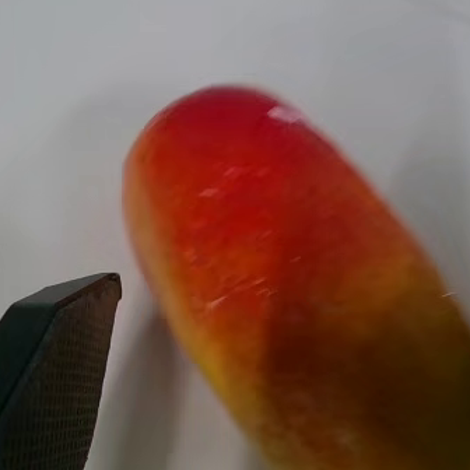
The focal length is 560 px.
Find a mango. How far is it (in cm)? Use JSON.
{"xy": [312, 337], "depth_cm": 9.2}
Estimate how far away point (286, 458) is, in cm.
9.2
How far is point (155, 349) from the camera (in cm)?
12.9
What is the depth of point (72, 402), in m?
0.077
